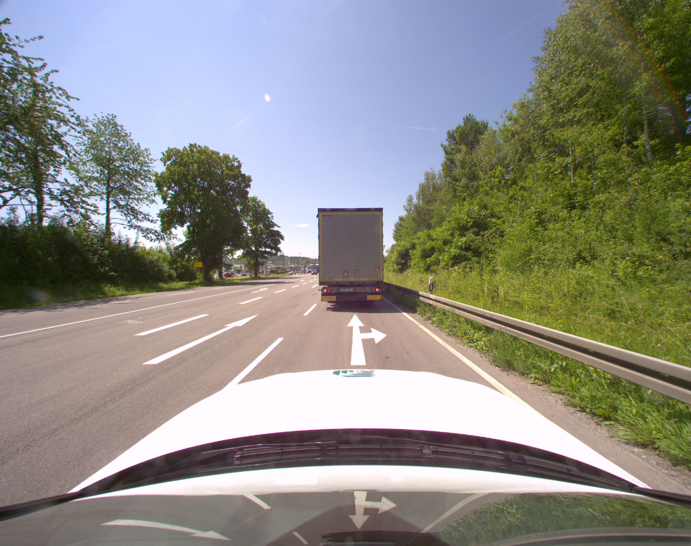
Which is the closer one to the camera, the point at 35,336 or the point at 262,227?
the point at 35,336

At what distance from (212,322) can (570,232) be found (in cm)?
1273

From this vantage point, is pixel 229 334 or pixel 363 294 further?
pixel 363 294

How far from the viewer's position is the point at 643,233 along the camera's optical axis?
691 cm

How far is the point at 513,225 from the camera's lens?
565 inches

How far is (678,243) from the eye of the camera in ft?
20.3

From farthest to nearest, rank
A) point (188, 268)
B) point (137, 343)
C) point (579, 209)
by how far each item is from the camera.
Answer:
point (188, 268), point (579, 209), point (137, 343)

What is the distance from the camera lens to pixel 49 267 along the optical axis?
57.8 feet

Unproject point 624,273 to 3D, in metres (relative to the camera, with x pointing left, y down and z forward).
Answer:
(-7.26, 0.05, 6.84)

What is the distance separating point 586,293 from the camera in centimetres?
671

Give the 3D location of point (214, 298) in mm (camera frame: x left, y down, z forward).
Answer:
(7746, 1529, 14761)

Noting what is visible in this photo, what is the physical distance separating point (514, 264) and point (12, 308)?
23.5m

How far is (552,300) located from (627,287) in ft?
4.84

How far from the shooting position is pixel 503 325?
14.7 feet

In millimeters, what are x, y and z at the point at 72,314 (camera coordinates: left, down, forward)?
(10278, 1577, 9577)

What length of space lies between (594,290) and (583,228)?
5.67m

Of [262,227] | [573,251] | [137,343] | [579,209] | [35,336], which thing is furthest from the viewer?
[262,227]

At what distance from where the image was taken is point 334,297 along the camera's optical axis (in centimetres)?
1028

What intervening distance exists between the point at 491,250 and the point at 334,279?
1004 cm

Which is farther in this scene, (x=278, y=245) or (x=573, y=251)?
(x=278, y=245)

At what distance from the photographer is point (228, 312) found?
9.99m

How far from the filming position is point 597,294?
6.02m

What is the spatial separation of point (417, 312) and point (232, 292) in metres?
15.2
